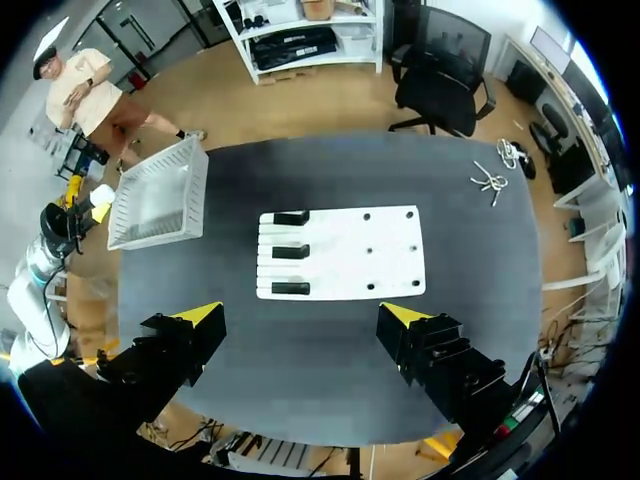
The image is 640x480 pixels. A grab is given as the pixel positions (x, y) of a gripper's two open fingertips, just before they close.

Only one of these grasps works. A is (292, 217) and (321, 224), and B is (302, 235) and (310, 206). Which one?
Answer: B

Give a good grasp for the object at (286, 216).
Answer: [[293, 210], [293, 232]]

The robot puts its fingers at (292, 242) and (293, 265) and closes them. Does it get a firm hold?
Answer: Yes

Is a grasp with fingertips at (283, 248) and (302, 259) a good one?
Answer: No

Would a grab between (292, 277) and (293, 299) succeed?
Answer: Yes

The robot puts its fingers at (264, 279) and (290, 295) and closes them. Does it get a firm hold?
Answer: No

